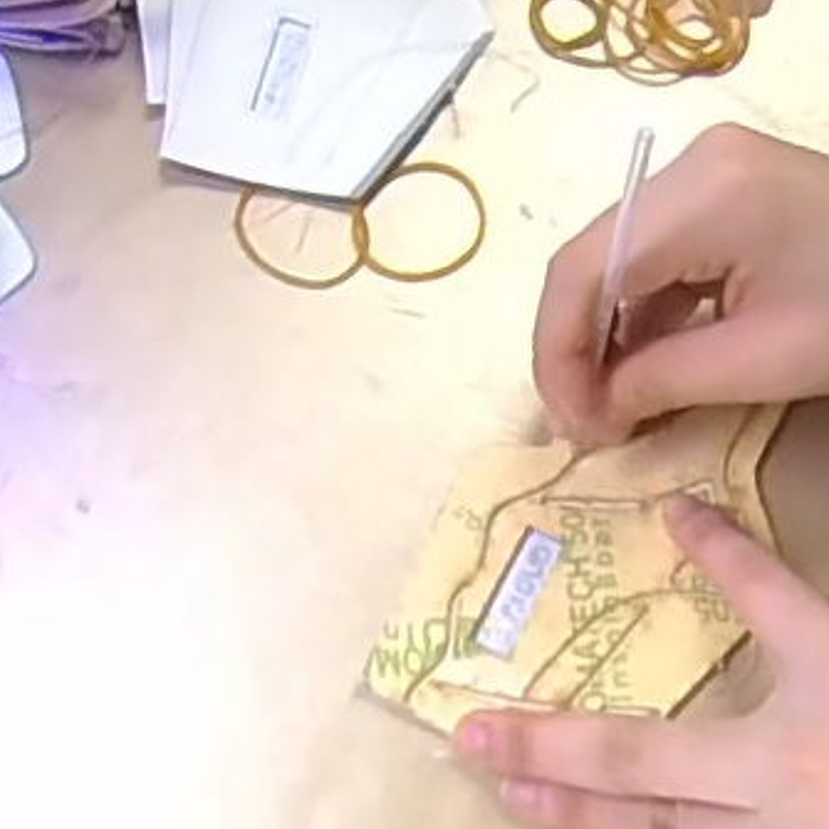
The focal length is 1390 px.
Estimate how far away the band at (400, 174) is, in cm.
43.1
